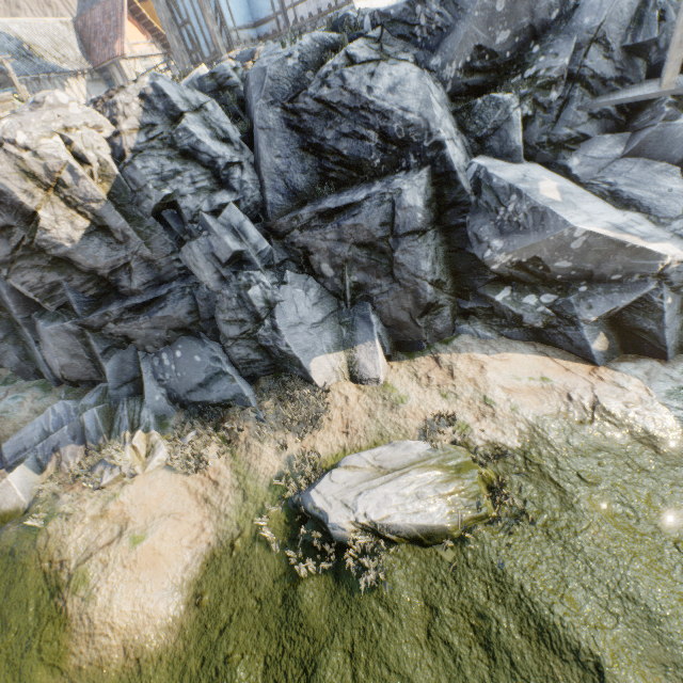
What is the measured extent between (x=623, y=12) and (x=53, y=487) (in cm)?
1872

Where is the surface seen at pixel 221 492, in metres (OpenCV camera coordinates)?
(-2.89, 3.64, 8.23)

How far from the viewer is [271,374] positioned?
33.4 feet

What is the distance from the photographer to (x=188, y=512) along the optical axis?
7.91 metres

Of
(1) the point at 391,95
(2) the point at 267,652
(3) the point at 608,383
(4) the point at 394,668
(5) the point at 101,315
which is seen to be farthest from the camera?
(5) the point at 101,315

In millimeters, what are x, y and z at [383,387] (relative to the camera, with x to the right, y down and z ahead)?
(1152, 1269, 9336)

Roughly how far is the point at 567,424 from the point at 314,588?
6.72 m

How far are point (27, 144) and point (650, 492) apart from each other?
15.3 meters

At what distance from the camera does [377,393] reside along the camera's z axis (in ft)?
30.4

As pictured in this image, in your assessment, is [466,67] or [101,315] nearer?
[466,67]

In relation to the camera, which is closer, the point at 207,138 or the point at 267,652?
the point at 267,652

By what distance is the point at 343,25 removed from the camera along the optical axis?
29.5 feet

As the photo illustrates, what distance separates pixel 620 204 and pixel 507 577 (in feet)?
31.9

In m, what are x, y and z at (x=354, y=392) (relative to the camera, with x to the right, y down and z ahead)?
(0.37, 1.39, 9.38)

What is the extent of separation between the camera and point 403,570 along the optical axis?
6.35 m

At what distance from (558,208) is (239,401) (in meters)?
9.60

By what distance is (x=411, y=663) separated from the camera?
18.1 feet

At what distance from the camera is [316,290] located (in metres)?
9.90

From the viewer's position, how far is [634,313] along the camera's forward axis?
9539 millimetres

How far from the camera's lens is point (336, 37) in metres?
8.84

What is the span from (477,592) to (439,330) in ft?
20.5

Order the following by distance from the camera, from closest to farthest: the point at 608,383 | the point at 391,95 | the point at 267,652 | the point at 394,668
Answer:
1. the point at 394,668
2. the point at 267,652
3. the point at 391,95
4. the point at 608,383
